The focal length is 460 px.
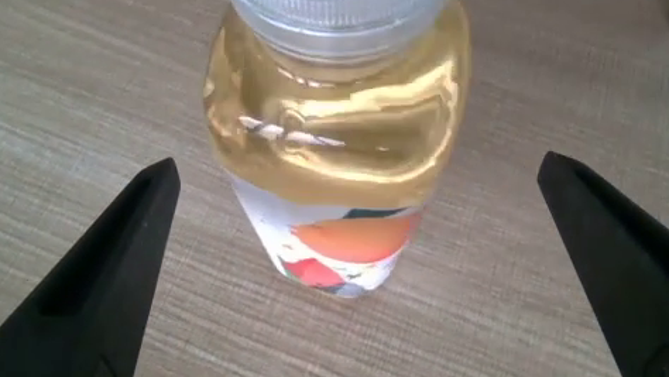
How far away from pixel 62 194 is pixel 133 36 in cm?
10.6

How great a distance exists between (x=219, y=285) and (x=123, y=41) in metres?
0.162

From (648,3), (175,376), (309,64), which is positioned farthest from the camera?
(648,3)

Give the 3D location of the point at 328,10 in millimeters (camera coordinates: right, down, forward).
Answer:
(-1, -28, 73)

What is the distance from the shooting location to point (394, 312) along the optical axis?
0.730ft

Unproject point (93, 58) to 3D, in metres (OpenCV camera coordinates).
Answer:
(-0.142, -0.077, 0.267)

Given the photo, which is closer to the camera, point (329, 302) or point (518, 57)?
point (329, 302)

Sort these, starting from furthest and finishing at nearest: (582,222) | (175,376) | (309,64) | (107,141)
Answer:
(107,141) > (175,376) > (582,222) > (309,64)

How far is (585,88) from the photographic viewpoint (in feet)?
0.911

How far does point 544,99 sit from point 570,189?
0.600 feet

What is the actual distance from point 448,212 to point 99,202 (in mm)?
181

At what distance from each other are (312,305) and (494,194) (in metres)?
0.114

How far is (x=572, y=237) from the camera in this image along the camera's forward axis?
0.358ft

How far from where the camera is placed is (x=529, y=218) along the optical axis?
246 millimetres

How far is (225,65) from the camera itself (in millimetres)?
101

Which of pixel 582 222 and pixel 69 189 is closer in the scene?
pixel 582 222

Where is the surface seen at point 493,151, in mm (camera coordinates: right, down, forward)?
(88, -20, 259)

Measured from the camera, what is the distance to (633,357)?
85 mm

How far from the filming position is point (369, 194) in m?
0.105

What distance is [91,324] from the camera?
0.071 m

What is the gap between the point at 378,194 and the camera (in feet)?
0.344

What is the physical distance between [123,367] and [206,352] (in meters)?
0.136
